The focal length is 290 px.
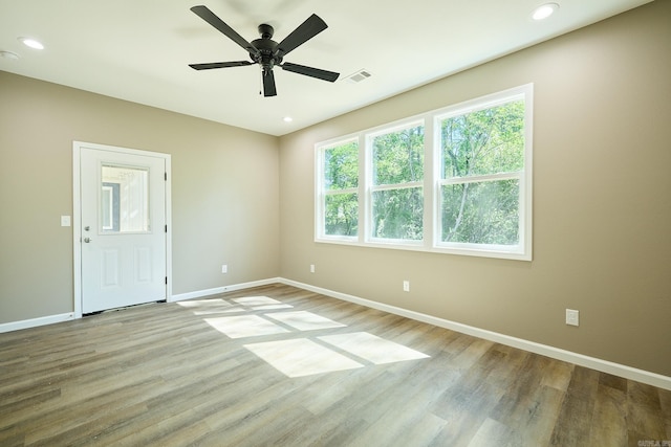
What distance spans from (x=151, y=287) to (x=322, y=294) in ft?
8.12

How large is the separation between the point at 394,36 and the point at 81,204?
13.2 feet

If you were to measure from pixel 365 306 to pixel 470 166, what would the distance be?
7.41 feet

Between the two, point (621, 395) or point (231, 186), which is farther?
point (231, 186)

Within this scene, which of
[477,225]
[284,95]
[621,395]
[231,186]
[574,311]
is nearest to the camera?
[621,395]

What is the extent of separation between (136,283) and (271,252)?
2.12 metres

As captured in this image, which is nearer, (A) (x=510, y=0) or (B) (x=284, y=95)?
(A) (x=510, y=0)

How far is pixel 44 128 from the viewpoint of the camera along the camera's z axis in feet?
10.9

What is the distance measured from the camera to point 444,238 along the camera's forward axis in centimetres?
335

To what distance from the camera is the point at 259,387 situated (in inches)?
84.0

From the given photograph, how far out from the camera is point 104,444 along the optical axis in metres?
1.59

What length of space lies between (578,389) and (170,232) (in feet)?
15.9

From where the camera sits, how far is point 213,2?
6.97ft

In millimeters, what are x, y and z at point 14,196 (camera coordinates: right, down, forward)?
(-3505, -297, 3166)

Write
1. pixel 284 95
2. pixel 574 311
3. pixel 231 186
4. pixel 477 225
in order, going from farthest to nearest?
pixel 231 186 > pixel 284 95 > pixel 477 225 > pixel 574 311

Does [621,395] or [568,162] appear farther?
[568,162]

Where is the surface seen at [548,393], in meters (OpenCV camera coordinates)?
(1.52, 1.21, 2.06)

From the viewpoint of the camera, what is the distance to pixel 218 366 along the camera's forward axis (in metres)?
2.43

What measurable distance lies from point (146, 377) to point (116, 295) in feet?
6.97

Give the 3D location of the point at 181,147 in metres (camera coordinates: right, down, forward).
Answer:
(-2.31, -1.15, 4.38)

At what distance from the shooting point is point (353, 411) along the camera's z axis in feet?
6.17

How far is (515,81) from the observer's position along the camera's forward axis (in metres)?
2.76

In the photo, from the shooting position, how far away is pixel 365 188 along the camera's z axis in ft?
13.6
